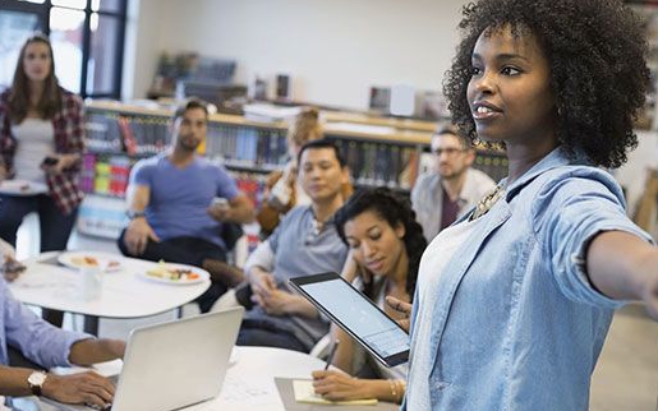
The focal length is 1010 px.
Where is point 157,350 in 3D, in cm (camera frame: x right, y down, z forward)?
(-40, 34, 235)

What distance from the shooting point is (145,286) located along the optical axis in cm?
400

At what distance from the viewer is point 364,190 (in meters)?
3.40

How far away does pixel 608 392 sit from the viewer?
5767mm

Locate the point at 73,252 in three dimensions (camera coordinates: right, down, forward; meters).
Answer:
(-1.11, 0.20, 4.34)

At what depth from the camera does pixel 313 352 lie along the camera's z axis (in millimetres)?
3395

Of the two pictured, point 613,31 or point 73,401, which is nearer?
point 613,31

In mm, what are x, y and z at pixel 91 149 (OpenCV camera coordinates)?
(-1965, -460, 8293)

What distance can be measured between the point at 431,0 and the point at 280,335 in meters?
7.39

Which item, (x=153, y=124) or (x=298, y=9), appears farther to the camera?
(x=298, y=9)

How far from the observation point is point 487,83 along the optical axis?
1509 millimetres

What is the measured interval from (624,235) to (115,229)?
298 inches

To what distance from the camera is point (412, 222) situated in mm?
3291

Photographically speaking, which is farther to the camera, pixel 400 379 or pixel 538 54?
pixel 400 379

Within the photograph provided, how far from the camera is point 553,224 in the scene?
124cm

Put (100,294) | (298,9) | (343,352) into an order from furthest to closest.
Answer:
1. (298,9)
2. (100,294)
3. (343,352)

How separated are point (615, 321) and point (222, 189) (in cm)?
350

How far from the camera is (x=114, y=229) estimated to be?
27.4ft

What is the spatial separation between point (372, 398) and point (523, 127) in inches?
54.0

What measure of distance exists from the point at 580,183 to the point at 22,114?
467 cm

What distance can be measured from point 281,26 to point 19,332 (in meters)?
8.52

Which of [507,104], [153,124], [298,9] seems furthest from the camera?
[298,9]

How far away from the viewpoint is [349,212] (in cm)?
334
